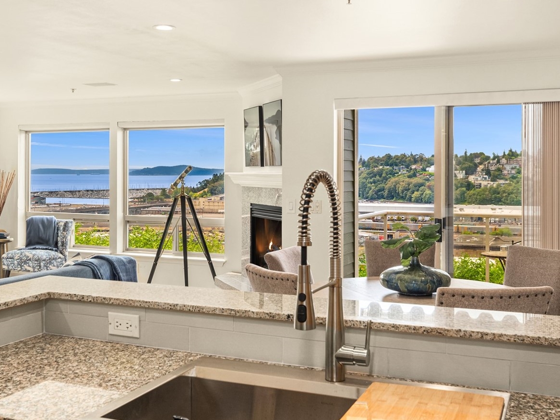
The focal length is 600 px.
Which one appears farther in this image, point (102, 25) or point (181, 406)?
point (102, 25)

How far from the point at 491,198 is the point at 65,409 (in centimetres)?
421

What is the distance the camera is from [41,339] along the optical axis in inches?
71.6

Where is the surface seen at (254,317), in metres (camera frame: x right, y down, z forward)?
(-0.07, 0.29, 1.62)

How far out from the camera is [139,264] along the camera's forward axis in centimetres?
730

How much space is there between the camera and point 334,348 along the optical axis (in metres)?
1.44

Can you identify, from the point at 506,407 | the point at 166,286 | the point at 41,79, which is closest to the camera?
the point at 506,407

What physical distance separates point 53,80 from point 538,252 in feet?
15.1

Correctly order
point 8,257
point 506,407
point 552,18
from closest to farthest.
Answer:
point 506,407 < point 552,18 < point 8,257

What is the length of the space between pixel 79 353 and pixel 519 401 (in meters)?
1.13

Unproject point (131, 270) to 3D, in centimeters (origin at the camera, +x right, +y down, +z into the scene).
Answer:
(-119, 48, 477)

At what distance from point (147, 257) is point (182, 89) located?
6.90ft

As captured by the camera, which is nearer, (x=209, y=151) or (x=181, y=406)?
(x=181, y=406)

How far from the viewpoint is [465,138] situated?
4854 mm

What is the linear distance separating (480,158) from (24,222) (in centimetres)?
598

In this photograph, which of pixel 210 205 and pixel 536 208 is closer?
pixel 536 208

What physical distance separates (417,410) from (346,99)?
4.03m

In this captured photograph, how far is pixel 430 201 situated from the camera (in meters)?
5.01

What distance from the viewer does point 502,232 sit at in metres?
4.82

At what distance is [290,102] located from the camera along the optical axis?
5.21 m

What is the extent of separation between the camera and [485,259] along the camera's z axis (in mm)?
4891

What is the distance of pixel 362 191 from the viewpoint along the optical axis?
208 inches

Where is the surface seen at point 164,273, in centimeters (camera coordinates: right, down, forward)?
(-138, 76, 712)
